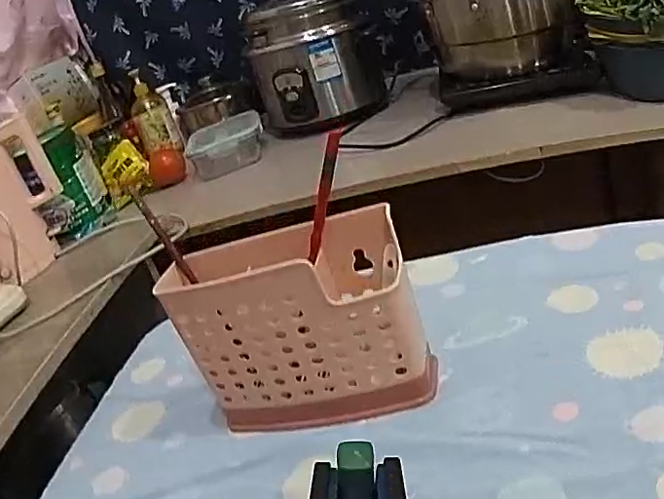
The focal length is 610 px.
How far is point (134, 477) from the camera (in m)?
0.501
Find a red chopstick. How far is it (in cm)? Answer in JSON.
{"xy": [319, 212], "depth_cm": 44.2}
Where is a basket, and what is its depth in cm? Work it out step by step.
Pixel: (293, 344)
Edge pixels: (269, 233), (321, 424)
Span in the image = √((321 − 269)² + (424 − 233)²) = 198 px
Physical span ≈ 15.8 cm
Depth = focal length × physical span ÷ span in the image = 610 × 15.8 ÷ 198 = 48.7 cm
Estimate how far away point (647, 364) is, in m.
0.419
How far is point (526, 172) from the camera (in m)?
0.879
